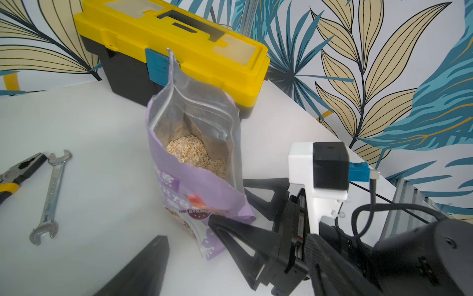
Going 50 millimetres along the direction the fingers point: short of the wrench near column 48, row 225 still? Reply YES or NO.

YES.

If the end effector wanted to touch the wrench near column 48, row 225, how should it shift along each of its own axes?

Left: 275 millimetres, down: 117 millimetres and forward: 105 millimetres.

